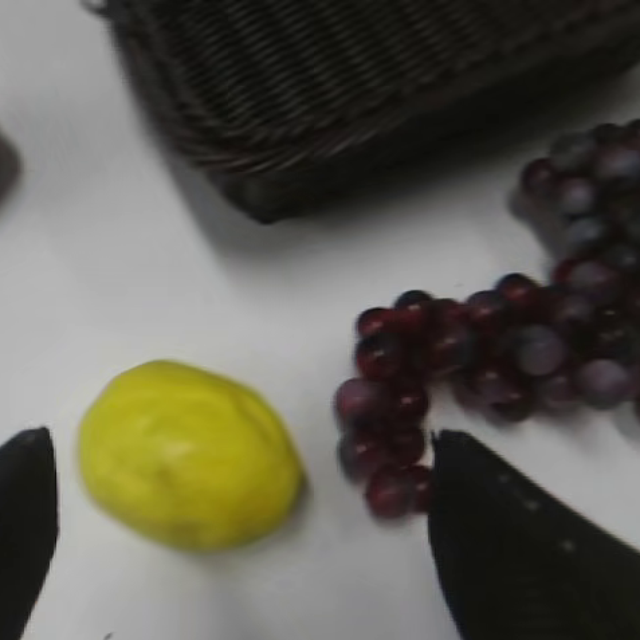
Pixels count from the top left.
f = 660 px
**Question:** Gripper aimed at the yellow-green fruit at (232, 482), within 1 inch? Return a boolean.
**Answer:** false

**Question:** Give me the side offset to the red fruit at (391, 493), measured from the fingertips. I need it in inches. Reply in plain English.
**Answer:** The horizontal offset in the image from the tool tip to the red fruit at (391, 493) is 2.2 inches to the right.

**Question:** how far do I still have to push forward to be even with the yellow-green fruit at (232, 482)
I need it in inches. Reply in plain English.
**Answer:** Ignoring sideways offset, the yellow-green fruit at (232, 482) is ahead of the fingertips along the tool axis by 2.9 inches.

**Question:** what is distance of the red fruit at (391, 493) to the camera
I need it in inches. Reply in plain English.
**Answer:** From where the picture was taken, the red fruit at (391, 493) is about 9.4 inches away.

**Question:** Point the gripper at the red fruit at (391, 493): going by the camera picture, up or down? Reply in plain English.
**Answer:** In the wrist camera frame, the gripper points at the red fruit at (391, 493) by going down.

